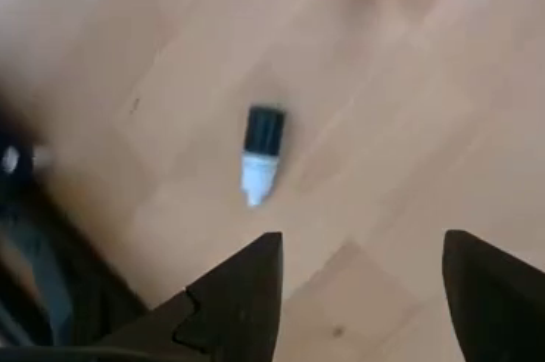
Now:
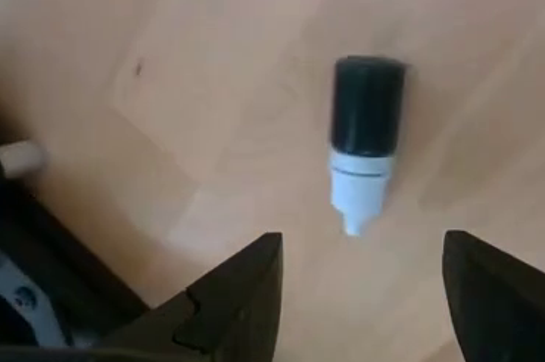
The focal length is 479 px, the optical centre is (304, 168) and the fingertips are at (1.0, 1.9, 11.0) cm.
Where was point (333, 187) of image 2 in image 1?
[243, 177]
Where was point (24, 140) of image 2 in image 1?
[43, 145]
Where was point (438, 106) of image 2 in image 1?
[303, 135]
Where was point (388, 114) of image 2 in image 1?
[277, 135]
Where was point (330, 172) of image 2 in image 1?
[242, 168]
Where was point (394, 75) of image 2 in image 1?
[281, 116]
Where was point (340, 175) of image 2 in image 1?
[248, 169]
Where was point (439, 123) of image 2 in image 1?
[303, 145]
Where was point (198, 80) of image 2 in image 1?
[171, 110]
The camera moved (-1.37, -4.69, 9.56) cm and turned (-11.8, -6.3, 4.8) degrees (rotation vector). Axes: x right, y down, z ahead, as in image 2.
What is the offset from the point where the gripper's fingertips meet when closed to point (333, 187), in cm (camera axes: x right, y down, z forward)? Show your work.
Same point in image 1: (243, 177)
Lens distortion: small
Corrected for the turn = (243, 177) rotated by (11.8, 6.3, -4.8) degrees = (292, 81)
Disparity in y = 81 - 187 = -106 px
Pixels from centre = 81 - 168 = -87 px
Depth = (focal length * move down - pixels from centre * move ahead) / disparity = (479 * (-4.69) - (-87) * 9.56) / (-106) = (-2246.51 - (-831.72)) / (-106) = -1414.79 / (-106) = 13.3 cm
Right of the camera = (x - centre x) * depth / focal length = (333 - 304) * 13.3 / 479 = 0.8 cm
Down from the camera = (y - centre y) * depth / focal length = (187 - 168) * 13.3 / 479 = 0.5 cm
From the fingertips = (right, down, depth) - fingertips = (0.8, 0.5, 13.3) - (1.0, 1.9, 11.0) = (-0.2, -1.4, 2.3) cm
Would closing now pinch that exact spot? no
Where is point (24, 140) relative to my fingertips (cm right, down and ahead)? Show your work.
Same point in image 1: (43, 145)
Lens distortion: small
Corrected for the turn = (43, 145) rotated by (11.8, 6.3, -4.8) degrees = (97, 67)
Disparity in x = 97 - 24 = 73 px
Pixels from centre = 97 - 304 = -207 px
Depth = (focal length * move right - pixels from centre * move ahead) / disparity = (479 * (-1.37) - (-207) * 9.56) / 73 = (-656.23 - (-1978.92)) / 73 = 1322.69 / 73 = 18.1 cm
Right of the camera = (x - centre x) * depth / focal length = (24 - 304) * 18.1 / 479 = -10.6 cm
Down from the camera = (y - centre y) * depth / focal length = (140 - 168) * 18.1 / 479 = -1.1 cm
From the fingertips = (right, down, depth) - fingertips = (-10.6, -1.1, 18.1) - (1.0, 1.9, 11.0) = (-11.6, -3.0, 7.1) cm
Would closing now pinch that exact spot? no
